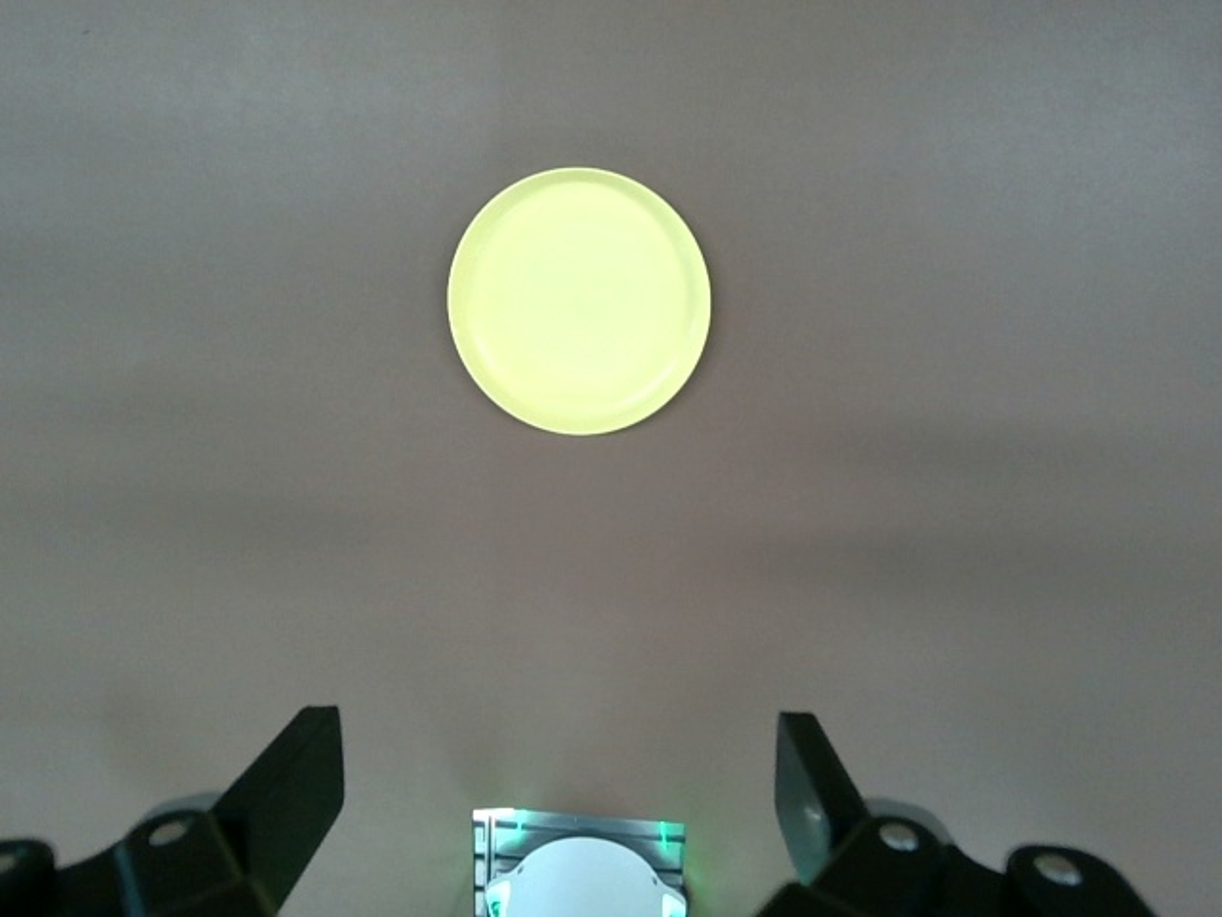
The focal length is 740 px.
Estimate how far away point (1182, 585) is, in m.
0.581
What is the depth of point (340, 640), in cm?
62.9
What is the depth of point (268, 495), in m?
0.591
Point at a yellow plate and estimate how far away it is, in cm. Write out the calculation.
Pixel: (579, 276)
Endpoints: (579, 169), (579, 434)
Apparent span = 434 - 169 = 265 px
Real span ≈ 18.6 cm
Depth = focal length × real span / apparent span = 740 × 18.6 / 265 = 51.9 cm
